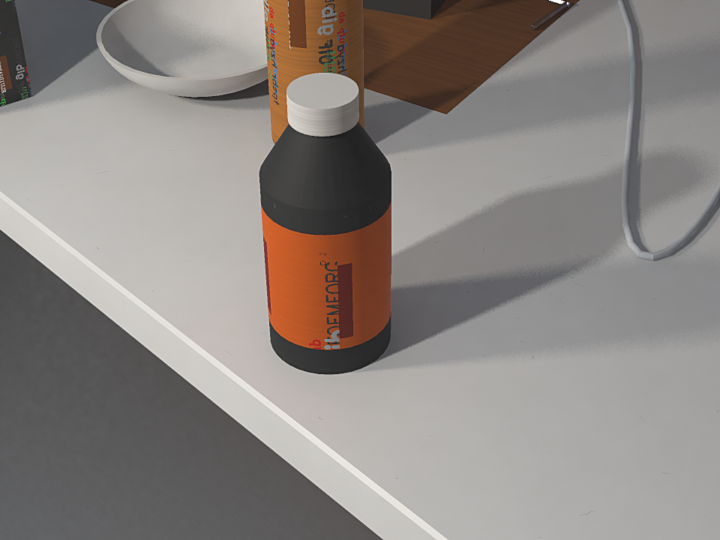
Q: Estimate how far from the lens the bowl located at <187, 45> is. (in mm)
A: 863 mm
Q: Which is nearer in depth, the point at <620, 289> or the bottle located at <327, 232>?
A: The bottle located at <327, 232>
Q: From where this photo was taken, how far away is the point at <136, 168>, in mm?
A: 757 mm
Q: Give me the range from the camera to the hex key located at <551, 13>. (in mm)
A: 893 mm
